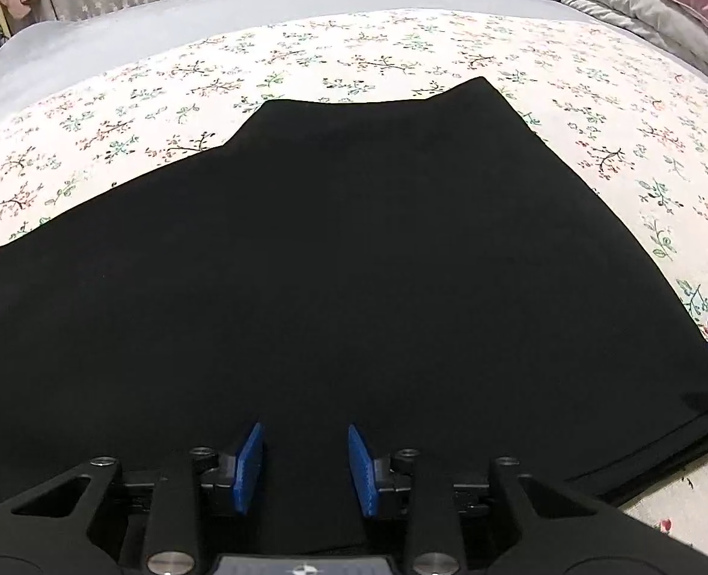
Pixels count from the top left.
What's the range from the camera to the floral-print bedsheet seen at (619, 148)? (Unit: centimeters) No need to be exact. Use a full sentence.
The floral-print bedsheet seen at (619, 148) is at a depth of 29 cm.
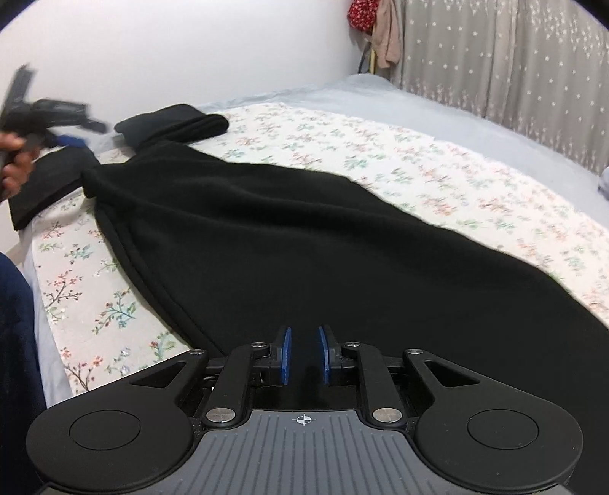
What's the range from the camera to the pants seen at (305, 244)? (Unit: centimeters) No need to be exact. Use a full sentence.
The pants seen at (305, 244) is at a depth of 27 cm.
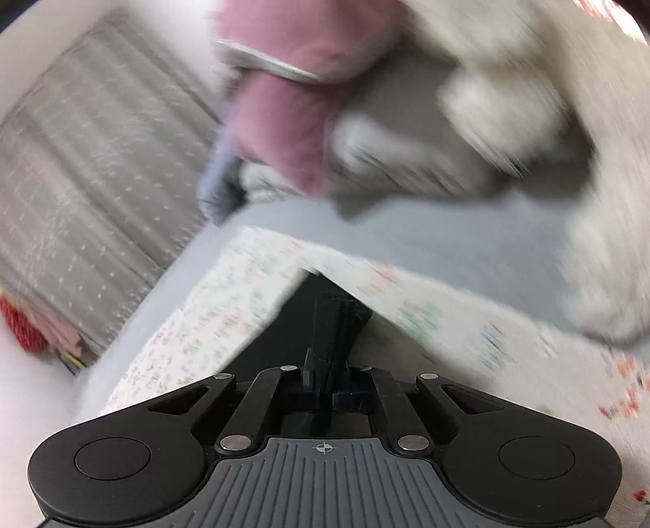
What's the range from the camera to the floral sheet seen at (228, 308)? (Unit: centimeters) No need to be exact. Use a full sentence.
The floral sheet seen at (228, 308) is at a depth of 41 cm.
